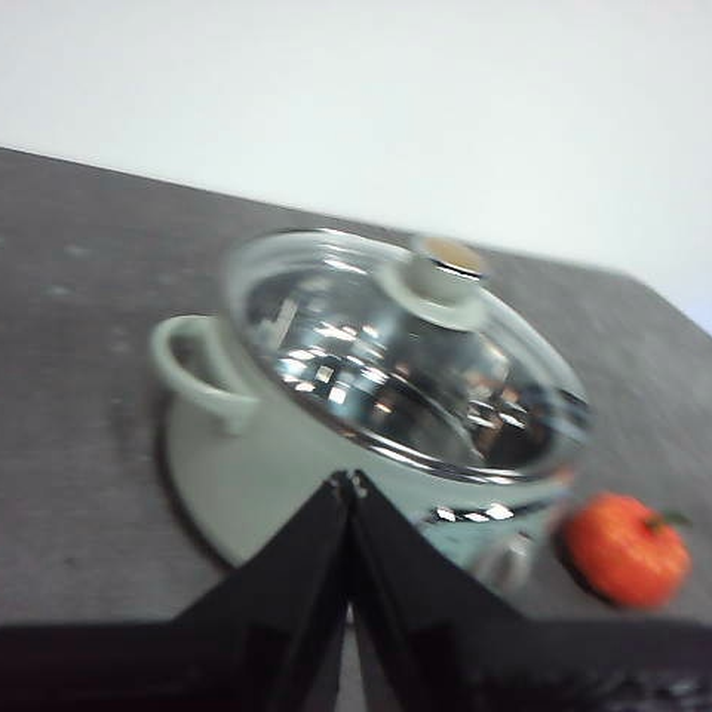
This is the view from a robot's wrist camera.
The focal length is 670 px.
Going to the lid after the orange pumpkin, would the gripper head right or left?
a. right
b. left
b.
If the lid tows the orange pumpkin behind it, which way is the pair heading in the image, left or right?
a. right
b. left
b.
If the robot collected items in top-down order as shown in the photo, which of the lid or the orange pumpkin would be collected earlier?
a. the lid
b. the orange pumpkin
a.
